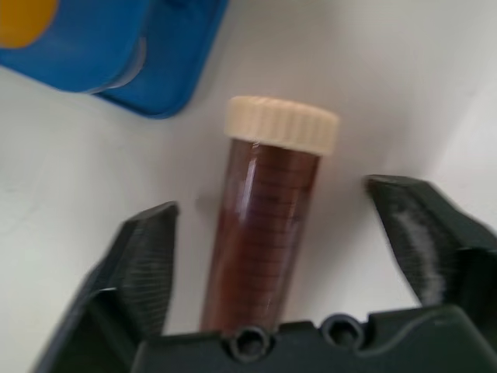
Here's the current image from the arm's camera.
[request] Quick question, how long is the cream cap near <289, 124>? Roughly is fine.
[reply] 0.03 metres
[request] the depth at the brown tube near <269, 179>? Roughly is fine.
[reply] 0.09 metres
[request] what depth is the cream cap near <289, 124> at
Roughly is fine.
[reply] 0.08 metres
